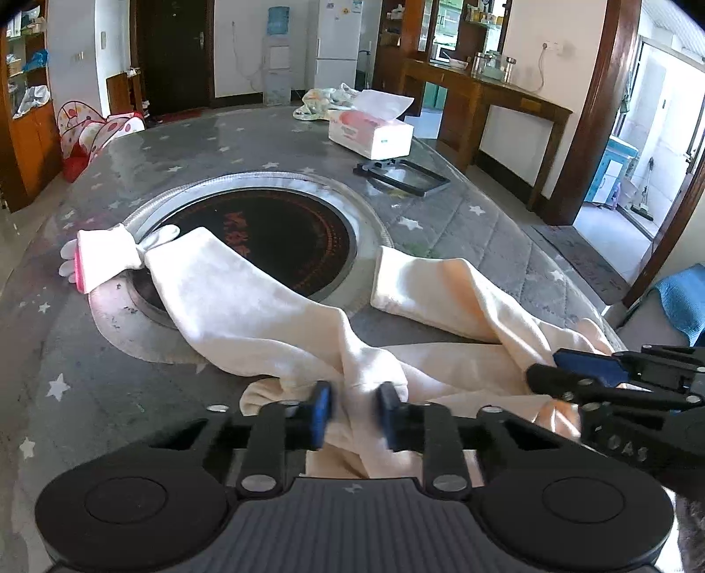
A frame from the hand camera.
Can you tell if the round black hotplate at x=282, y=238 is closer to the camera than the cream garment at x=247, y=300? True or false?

False.

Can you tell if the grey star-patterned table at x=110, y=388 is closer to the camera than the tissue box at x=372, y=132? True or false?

True.

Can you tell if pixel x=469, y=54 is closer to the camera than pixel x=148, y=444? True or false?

False.

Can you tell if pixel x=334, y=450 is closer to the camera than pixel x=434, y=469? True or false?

False.

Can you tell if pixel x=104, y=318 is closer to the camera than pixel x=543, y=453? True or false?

False.

